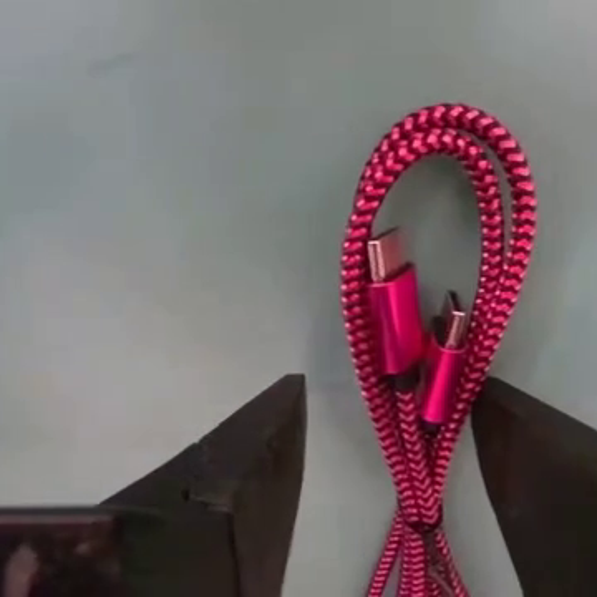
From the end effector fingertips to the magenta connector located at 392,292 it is 3 cm.
